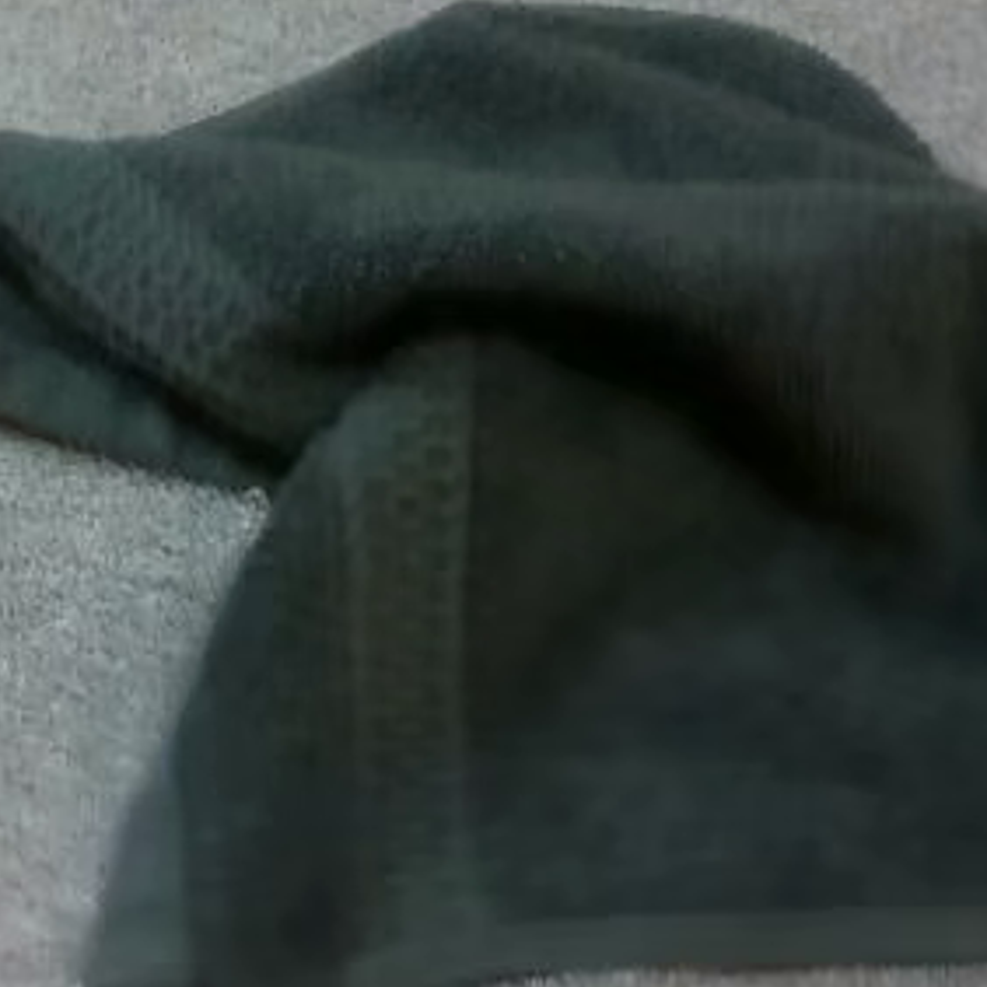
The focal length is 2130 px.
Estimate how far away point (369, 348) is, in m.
0.36
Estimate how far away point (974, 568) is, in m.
0.38
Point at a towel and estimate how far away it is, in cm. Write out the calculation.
Pixel: (694, 554)
Edge pixels: (577, 9), (661, 968)
Apparent size = sqrt((661 - 577)^2 + (968 - 9)^2) = 963 px
True size ≈ 18.4 cm
Distance from the camera = focal length * true size / apparent size = 2130 * 18.4 / 963 = 40.7 cm
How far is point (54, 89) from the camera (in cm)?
39.6
